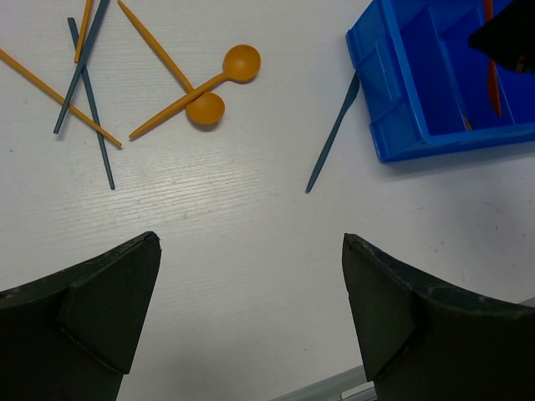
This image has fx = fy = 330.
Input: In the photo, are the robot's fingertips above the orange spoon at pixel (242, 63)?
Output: No.
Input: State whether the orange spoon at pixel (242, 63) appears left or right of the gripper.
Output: My answer: left.
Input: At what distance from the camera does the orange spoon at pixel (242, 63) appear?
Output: Depth: 381mm.
